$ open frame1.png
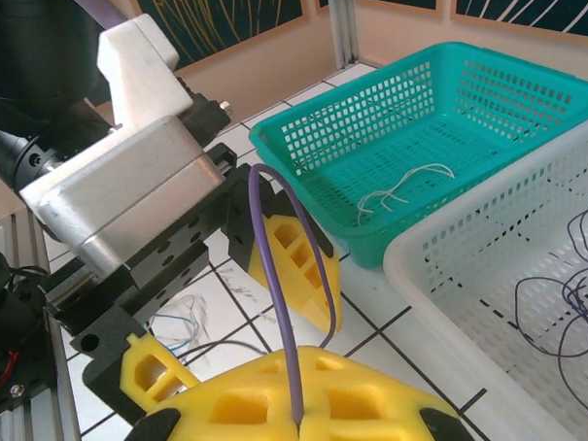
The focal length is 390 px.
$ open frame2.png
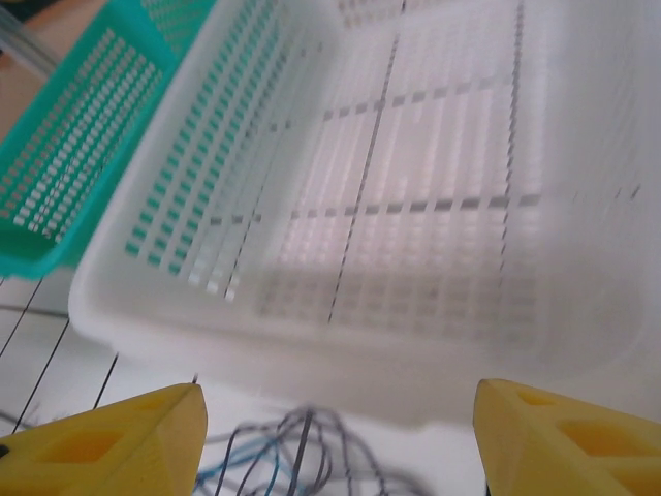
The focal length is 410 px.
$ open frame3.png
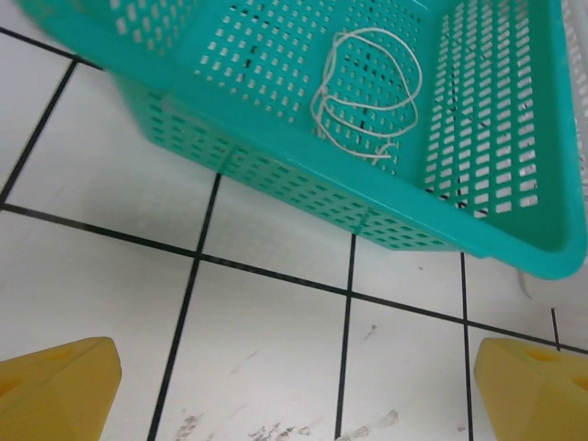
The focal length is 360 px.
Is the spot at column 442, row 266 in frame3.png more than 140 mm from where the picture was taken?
Yes
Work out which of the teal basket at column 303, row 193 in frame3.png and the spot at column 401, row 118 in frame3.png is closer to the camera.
The teal basket at column 303, row 193 in frame3.png
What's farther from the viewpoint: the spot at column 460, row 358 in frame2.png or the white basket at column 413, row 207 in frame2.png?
The white basket at column 413, row 207 in frame2.png
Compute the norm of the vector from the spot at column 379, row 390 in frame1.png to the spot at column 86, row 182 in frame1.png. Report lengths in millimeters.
92 mm
